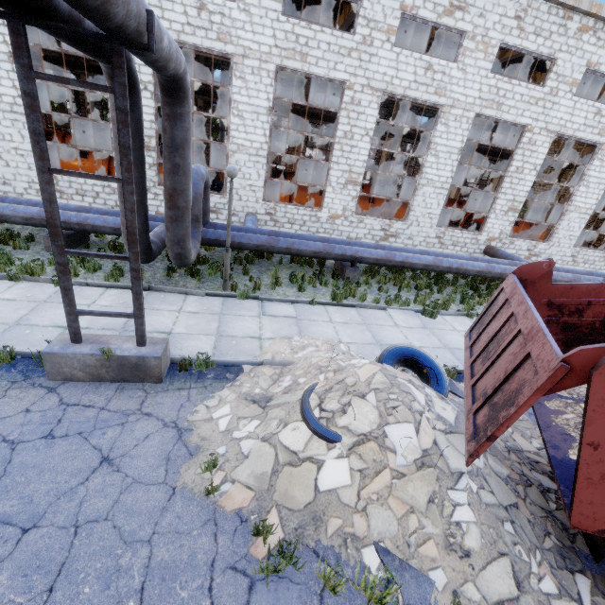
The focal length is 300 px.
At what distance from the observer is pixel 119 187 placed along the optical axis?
654cm

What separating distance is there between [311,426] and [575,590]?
3.47 m

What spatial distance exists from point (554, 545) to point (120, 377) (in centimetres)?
670

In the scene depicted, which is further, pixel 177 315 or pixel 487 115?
pixel 487 115

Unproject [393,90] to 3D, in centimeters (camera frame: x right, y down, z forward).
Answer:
(383, -891, 1270)

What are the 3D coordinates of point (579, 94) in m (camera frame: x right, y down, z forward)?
(19.48, -14.69, 21.31)

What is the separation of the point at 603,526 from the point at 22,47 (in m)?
7.48

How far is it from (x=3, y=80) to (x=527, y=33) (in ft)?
66.5

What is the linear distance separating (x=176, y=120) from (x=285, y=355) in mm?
5325

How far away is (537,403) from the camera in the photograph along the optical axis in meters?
4.23

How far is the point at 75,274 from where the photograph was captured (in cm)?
823

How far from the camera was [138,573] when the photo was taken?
303cm

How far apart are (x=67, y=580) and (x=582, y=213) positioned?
933 inches

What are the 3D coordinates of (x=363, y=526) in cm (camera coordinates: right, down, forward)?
(73, 267, 361)

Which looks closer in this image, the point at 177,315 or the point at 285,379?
the point at 285,379

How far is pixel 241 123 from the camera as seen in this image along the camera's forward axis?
12.4 metres

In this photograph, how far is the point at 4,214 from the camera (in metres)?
8.80

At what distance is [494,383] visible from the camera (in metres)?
3.35

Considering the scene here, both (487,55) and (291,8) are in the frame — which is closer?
(487,55)

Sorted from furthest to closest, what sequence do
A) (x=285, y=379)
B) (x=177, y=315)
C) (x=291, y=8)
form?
(x=291, y=8), (x=177, y=315), (x=285, y=379)

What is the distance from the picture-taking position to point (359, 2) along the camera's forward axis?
11.3 meters

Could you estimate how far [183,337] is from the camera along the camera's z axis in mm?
6613

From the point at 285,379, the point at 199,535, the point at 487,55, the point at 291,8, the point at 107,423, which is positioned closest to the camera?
the point at 199,535
